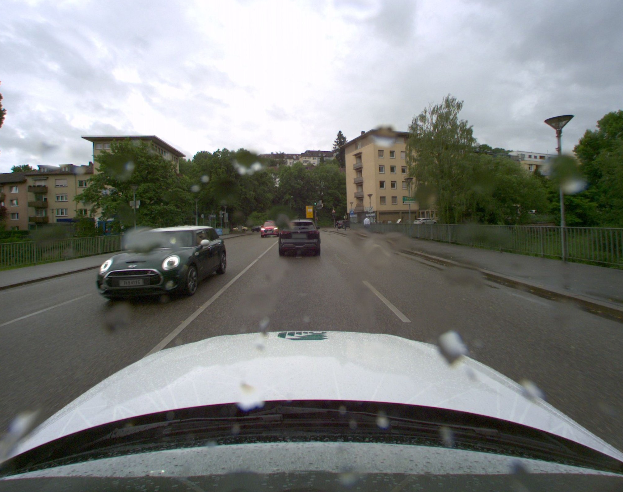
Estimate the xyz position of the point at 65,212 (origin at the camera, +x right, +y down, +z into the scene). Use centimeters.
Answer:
(-4779, -645, 5560)

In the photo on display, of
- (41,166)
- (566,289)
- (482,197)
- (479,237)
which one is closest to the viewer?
(566,289)

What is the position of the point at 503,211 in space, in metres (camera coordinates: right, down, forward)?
(26.91, -4.99, 43.26)

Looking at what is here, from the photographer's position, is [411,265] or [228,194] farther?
[228,194]

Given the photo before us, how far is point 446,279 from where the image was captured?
7.49m

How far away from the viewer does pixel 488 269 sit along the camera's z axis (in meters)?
8.23

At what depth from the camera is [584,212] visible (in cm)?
5600

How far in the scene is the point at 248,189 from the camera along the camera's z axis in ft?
175

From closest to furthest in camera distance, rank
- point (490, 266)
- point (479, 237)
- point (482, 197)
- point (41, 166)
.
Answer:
1. point (490, 266)
2. point (479, 237)
3. point (482, 197)
4. point (41, 166)

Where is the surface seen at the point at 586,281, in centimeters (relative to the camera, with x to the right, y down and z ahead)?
(569, 70, 660)

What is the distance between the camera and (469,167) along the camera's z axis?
1535 inches

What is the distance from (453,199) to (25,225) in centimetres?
7605

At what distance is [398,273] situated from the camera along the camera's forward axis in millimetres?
8469

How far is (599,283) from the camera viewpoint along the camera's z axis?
6.35 m

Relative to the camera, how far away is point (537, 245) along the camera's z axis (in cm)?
1037

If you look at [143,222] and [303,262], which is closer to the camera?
[303,262]

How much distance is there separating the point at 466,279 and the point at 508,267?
194cm

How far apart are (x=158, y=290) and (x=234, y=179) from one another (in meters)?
48.1

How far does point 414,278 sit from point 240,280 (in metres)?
4.35

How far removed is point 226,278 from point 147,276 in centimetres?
230

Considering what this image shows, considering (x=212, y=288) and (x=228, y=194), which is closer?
(x=212, y=288)

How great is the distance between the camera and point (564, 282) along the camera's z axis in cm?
652

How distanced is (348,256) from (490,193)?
38815mm
